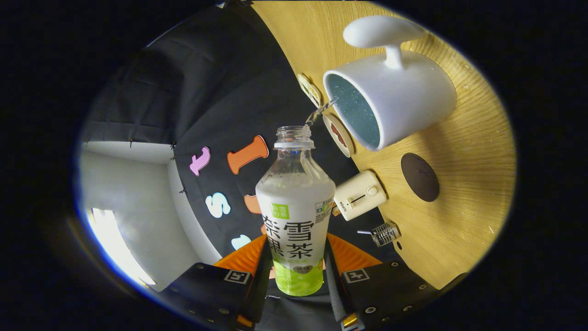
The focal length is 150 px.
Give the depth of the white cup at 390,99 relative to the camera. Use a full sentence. The scene depth at the white cup at 390,99 is 2.6 in.
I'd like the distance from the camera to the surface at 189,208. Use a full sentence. The surface at 189,208 is at a depth of 66.4 in.
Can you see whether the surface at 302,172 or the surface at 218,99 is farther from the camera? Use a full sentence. Of the surface at 302,172 and the surface at 218,99, the camera is farther from the surface at 218,99.
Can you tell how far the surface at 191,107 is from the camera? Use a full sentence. The distance from the camera to the surface at 191,107 is 34.6 in.
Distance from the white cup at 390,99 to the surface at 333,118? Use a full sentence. Measured in 3D, the distance from the surface at 333,118 to the white cup at 390,99 is 16.9 in.
